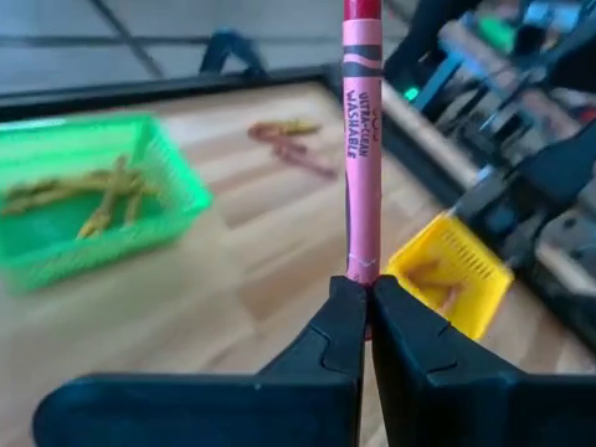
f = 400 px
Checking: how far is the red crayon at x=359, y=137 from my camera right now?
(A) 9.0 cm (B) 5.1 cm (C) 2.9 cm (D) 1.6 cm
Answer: (A) 9.0 cm
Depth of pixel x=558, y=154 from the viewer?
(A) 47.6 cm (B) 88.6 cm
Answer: (A) 47.6 cm
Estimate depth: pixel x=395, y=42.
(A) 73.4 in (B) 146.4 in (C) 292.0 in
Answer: (B) 146.4 in
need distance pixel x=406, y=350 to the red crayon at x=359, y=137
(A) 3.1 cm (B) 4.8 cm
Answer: (B) 4.8 cm
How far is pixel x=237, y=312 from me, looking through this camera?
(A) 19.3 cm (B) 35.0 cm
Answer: (B) 35.0 cm
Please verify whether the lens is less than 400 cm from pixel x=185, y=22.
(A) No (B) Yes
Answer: (B) Yes
